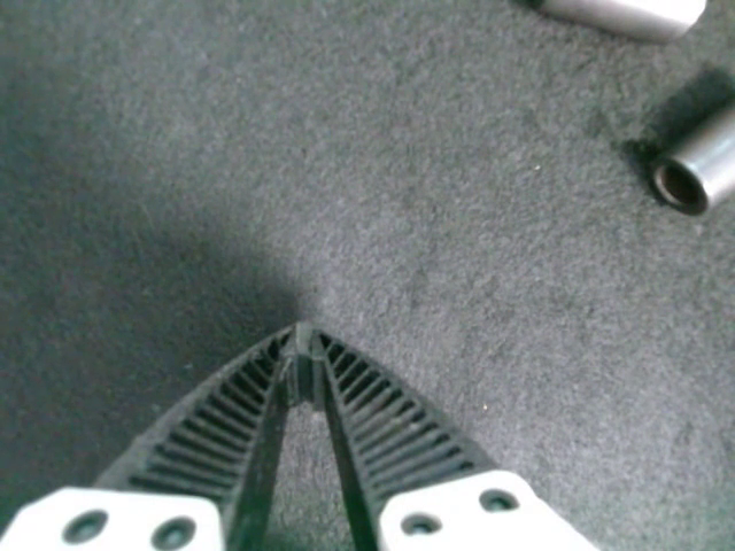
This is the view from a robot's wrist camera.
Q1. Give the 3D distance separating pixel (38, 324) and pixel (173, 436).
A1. 9.3 cm

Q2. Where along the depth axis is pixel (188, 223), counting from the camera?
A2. 15.4 cm

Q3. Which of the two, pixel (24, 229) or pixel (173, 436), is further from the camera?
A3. pixel (24, 229)

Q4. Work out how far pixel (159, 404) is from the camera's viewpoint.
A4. 15.4 cm

